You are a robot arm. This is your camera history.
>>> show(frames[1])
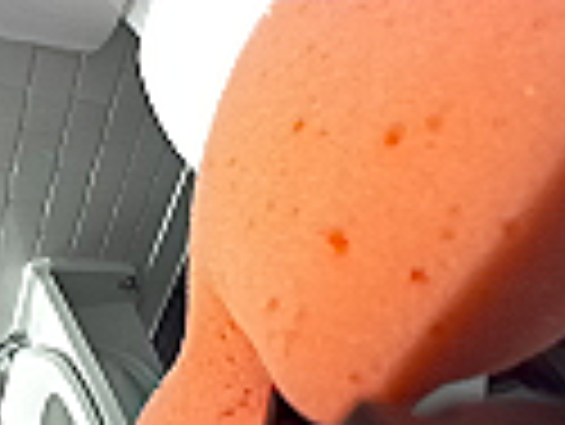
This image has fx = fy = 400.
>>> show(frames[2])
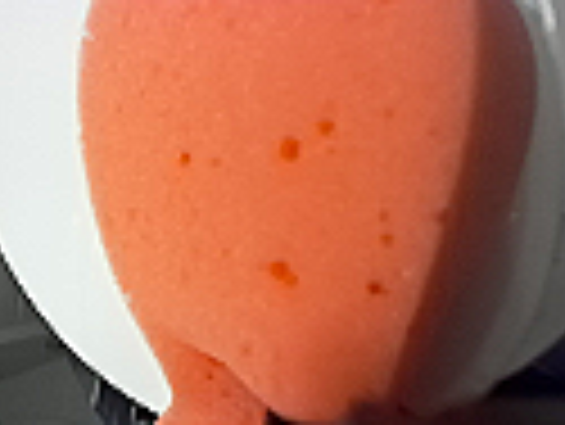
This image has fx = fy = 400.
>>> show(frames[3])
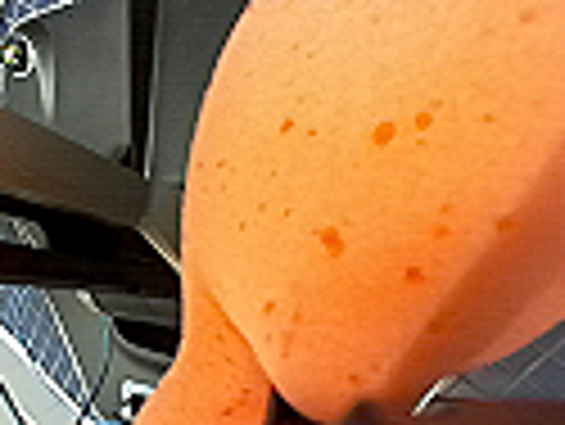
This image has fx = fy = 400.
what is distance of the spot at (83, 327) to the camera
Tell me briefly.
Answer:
The spot at (83, 327) lies at roughly 47.4cm from the camera.
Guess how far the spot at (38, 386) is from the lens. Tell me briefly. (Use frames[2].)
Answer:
The depth of the spot at (38, 386) is 89.0cm.
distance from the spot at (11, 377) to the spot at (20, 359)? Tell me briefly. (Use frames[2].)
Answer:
Between the spot at (11, 377) and the spot at (20, 359), the distance is 5.3cm.
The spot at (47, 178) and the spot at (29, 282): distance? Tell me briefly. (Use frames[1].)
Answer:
The distance of the spot at (47, 178) from the spot at (29, 282) is about 25.6cm.
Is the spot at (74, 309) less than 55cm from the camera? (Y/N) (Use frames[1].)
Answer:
N.
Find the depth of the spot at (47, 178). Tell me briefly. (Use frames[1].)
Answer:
In camera coordinates, the spot at (47, 178) has a depth of 77.1cm.
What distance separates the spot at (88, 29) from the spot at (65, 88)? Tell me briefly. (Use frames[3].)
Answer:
Straight-line distance, the spot at (88, 29) to the spot at (65, 88): 7.7cm.
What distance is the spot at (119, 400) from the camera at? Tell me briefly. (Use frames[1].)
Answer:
The z-distance from the camera to the spot at (119, 400) is 72.0cm.
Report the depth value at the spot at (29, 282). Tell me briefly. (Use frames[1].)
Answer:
Along the camera's viewing axis, the spot at (29, 282) is 84.0cm out.
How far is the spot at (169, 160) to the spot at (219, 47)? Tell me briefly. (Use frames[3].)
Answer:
The actual distance between the spot at (169, 160) and the spot at (219, 47) is close to 13.9cm.
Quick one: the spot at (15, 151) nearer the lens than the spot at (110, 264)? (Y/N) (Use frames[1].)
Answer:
Y.
